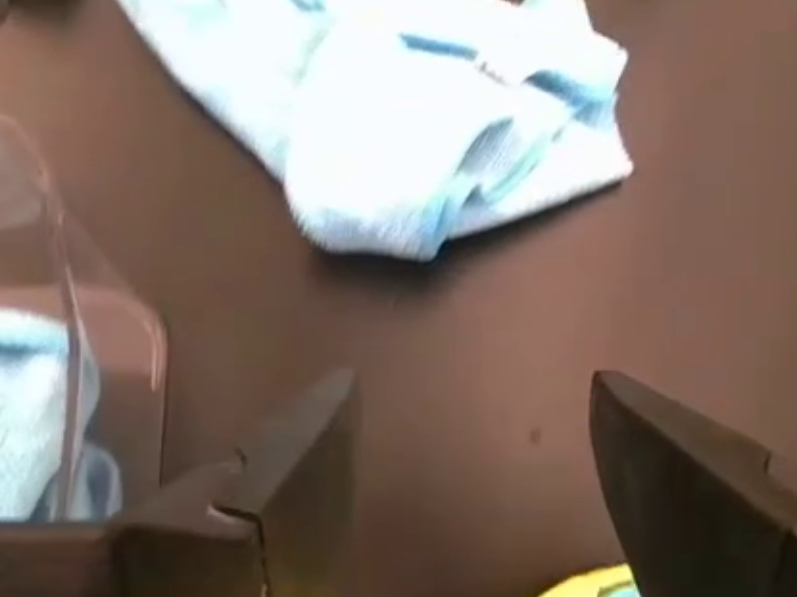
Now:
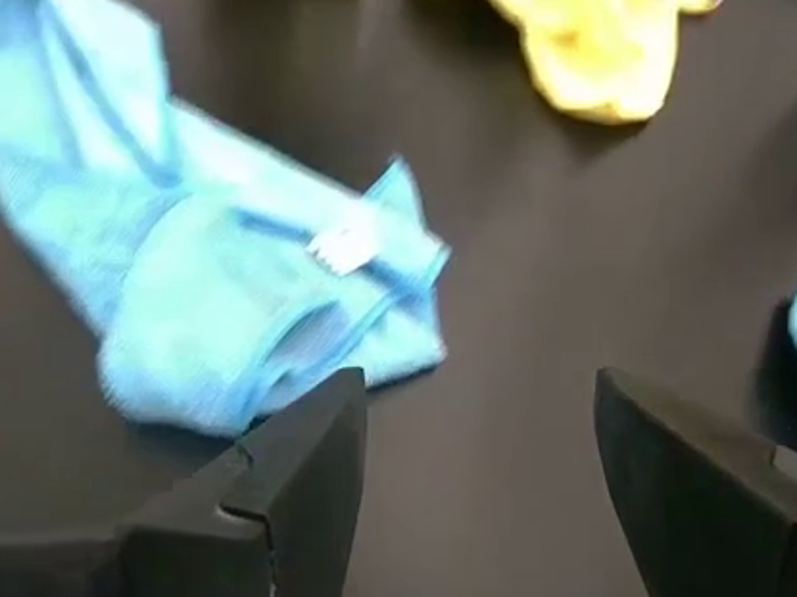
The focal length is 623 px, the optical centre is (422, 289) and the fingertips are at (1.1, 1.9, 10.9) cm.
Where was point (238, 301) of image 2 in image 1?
[412, 123]
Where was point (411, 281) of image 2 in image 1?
[589, 90]
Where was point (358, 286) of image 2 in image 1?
[534, 99]
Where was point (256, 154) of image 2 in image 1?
out of view
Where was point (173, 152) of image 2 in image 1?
out of view
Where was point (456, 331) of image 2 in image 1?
[641, 140]
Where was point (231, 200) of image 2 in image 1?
[384, 23]
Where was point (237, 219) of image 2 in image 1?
[394, 42]
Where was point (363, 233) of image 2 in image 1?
[528, 43]
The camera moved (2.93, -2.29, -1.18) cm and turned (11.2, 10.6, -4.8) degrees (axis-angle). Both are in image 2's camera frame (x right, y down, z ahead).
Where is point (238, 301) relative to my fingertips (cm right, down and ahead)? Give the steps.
In image 1: (412, 123)
Lens distortion: small
With the camera's turn undone = (412, 123) rotated by (-11.2, -10.6, 4.8) degrees = (306, 242)
Disparity in x = 306 - 238 = 68 px
Pixels from centre = 306 - 422 = -116 px
Depth = (focal length × move right - pixels from centre × move ahead) / disparity = (623 × 2.93 - (-116) × (-1.18)) / 68 = (1825.39 - 136.88) / 68 = 1688.51 / 68 = 24.8 cm
Right of the camera = (x - centre x) × depth / focal length = (238 - 422) × 24.8 / 623 = -7.3 cm
Down from the camera = (y - centre y) × depth / focal length = (301 - 289) × 24.8 / 623 = 0.5 cm
From the fingertips = (right, down, depth) - fingertips = (-7.3, 0.5, 24.8) - (1.1, 1.9, 10.9) = (-8.4, -1.4, 13.9) cm
Would closing now pinch that exact spot? no
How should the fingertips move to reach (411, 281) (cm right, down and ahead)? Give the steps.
In image 1: (589, 90)
Lens distortion: small
With the camera's turn undone = (589, 90) rotated by (-11.2, -10.6, 4.8) degrees = (476, 231)
Disparity in x = 476 - 411 = 65 px
Pixels from centre = 476 - 422 = 54 px
Depth = (focal length × move right - pixels from centre × move ahead) / disparity = (623 × 2.93 - 54 × (-1.18)) / 65 = (1825.39 - (-63.72)) / 65 = 1889.11 / 65 = 29.1 cm
Right of the camera = (x - centre x) × depth / focal length = (411 - 422) × 29.1 / 623 = -0.5 cm
Down from the camera = (y - centre y) × depth / focal length = (281 - 289) × 29.1 / 623 = -0.4 cm
From the fingertips = (right, down, depth) - fingertips = (-0.5, -0.4, 29.1) - (1.1, 1.9, 10.9) = (-1.6, -2.3, 18.2) cm
Would closing now pinch that exact spot? no
